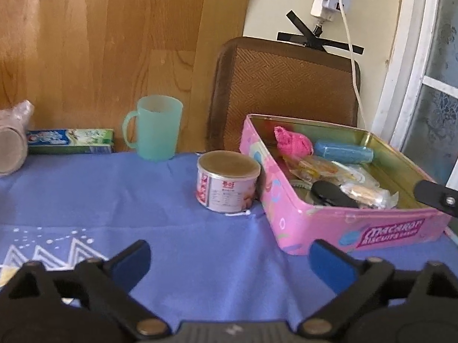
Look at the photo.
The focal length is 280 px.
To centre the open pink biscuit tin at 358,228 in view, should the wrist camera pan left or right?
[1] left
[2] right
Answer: 2
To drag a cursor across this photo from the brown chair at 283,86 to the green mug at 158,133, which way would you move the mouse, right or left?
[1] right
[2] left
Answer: 2
